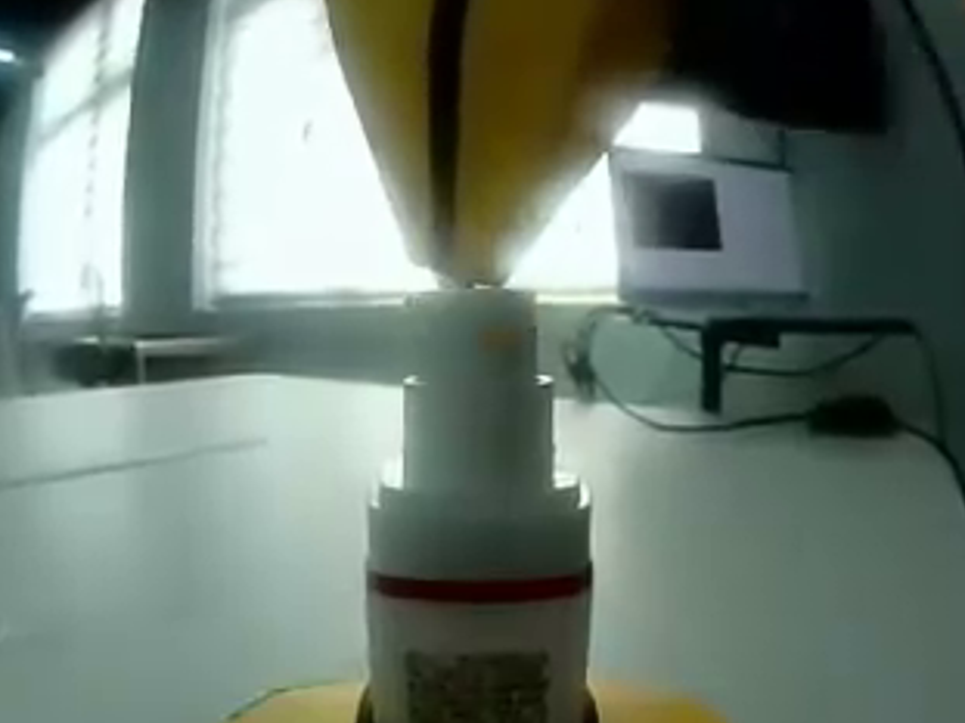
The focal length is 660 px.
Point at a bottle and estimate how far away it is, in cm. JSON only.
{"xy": [479, 566], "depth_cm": 7.3}
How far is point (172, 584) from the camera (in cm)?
26.4
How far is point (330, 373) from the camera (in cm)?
186.6
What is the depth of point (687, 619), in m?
0.228
